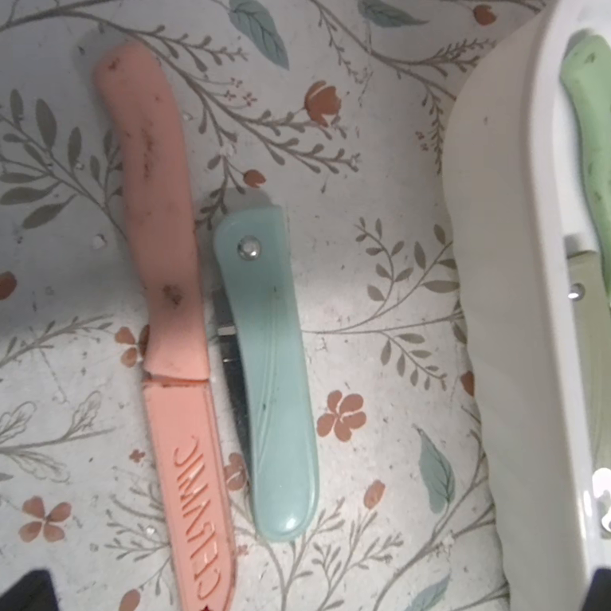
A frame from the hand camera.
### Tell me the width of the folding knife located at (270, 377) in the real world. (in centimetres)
Somewhere near 2.5 centimetres.

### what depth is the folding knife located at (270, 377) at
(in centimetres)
Looks like 15.8 centimetres.

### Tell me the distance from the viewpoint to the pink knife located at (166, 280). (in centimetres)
14.8 centimetres or so.

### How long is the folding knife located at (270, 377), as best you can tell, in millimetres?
It's 96 millimetres long.

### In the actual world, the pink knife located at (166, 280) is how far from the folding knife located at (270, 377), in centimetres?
Around 4.0 centimetres.

